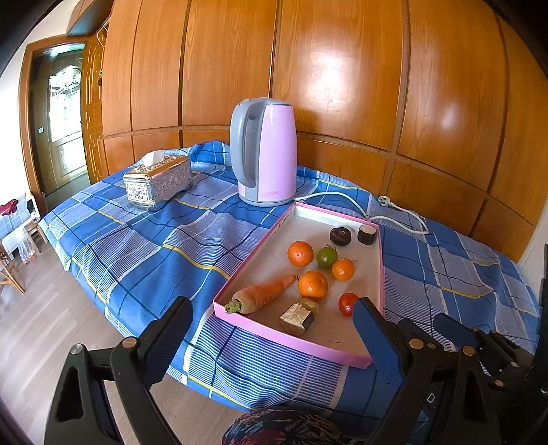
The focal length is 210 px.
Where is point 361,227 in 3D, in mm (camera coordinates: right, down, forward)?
(176, -22, 389)

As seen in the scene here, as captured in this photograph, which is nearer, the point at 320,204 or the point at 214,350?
the point at 214,350

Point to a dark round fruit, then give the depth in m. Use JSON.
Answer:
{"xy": [341, 236], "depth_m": 0.363}

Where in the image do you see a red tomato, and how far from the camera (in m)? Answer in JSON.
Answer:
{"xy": [348, 304], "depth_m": 0.241}

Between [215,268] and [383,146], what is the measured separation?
54.8cm

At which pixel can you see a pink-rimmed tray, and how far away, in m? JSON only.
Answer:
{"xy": [291, 340], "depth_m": 0.193}

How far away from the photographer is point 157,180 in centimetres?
43.0

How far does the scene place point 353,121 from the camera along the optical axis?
0.499 meters

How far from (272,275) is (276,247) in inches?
2.69

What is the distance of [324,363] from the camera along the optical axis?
0.194m

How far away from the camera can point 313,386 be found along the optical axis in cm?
17.2

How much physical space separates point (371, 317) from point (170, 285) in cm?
26.0

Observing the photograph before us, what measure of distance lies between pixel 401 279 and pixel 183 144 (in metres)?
0.865

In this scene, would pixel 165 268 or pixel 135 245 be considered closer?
pixel 165 268

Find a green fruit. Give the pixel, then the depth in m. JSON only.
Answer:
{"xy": [326, 257], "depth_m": 0.307}

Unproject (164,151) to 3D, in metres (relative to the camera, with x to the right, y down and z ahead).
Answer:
(-0.460, -0.373, 0.758)

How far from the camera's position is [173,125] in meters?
0.704

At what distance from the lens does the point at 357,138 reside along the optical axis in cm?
52.3

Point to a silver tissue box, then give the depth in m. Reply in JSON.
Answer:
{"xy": [158, 180], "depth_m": 0.434}

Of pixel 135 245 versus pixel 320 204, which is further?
pixel 320 204

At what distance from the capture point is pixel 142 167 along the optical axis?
1.458 feet

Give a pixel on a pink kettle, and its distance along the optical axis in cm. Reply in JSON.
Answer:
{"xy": [264, 154], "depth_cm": 41.2}

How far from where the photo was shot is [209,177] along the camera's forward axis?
60.7 cm
